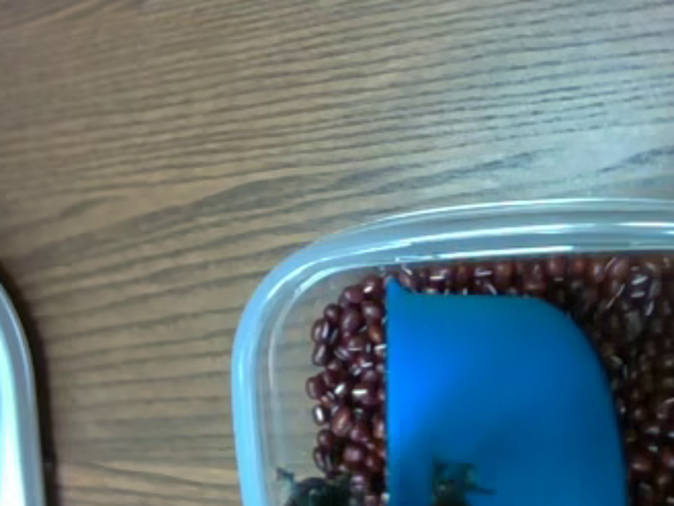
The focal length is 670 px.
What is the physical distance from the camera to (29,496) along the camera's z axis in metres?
0.30

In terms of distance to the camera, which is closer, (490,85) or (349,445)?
(349,445)

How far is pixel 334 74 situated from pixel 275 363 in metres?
0.12

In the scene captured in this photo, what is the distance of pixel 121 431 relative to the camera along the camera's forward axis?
30.4 cm

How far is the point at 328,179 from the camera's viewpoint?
259 mm

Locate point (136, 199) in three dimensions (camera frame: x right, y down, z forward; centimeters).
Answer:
(-8.5, -2.3, 29.5)

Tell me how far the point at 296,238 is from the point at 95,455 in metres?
0.14

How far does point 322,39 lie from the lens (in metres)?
0.26

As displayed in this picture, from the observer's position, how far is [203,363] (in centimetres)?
28.6

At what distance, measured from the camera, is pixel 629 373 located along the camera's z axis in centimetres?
18.1

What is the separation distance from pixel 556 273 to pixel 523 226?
3.7 cm

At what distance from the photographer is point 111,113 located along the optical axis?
0.30m

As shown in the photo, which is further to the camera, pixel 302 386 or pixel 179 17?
pixel 179 17

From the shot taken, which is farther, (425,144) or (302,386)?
(425,144)

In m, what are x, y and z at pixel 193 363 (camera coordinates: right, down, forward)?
(-0.060, 0.047, 0.288)

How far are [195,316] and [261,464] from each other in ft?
0.34

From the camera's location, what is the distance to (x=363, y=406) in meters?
0.21
